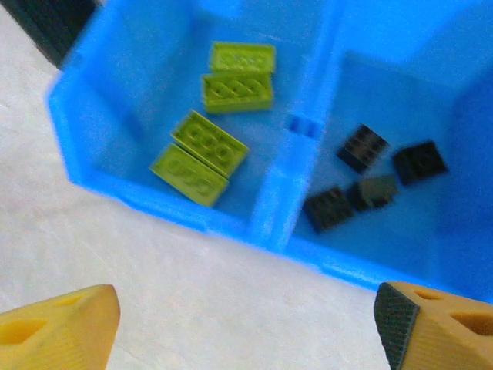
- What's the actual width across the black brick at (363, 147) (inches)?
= 1.4
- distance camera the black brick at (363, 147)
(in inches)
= 10.5
